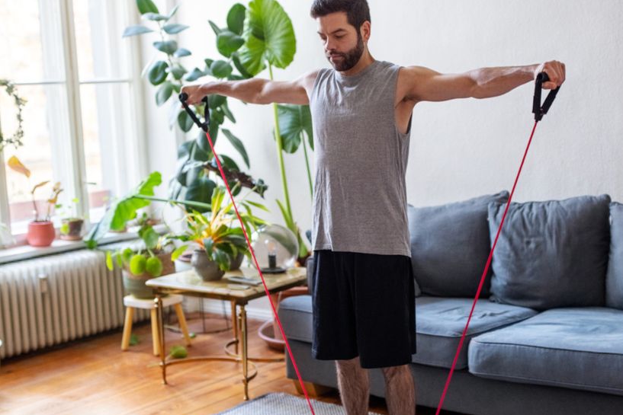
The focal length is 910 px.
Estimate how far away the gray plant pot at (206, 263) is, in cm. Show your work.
Endpoints: (193, 250), (219, 280)
Actual size ≈ 17.6 cm
Size in the image = √((219 − 193)² + (280 − 250)²) = 40 px
Depth = focal length × actual size / size in the image = 910 × 17.6 / 40 = 400.4 cm
